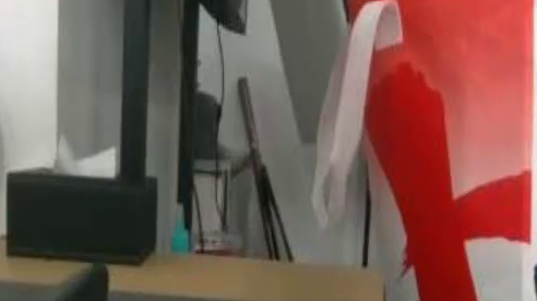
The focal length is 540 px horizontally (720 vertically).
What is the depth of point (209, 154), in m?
2.07
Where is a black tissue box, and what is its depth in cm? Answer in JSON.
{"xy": [70, 217], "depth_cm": 79.0}
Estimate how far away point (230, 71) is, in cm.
307.7
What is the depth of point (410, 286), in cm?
37.5
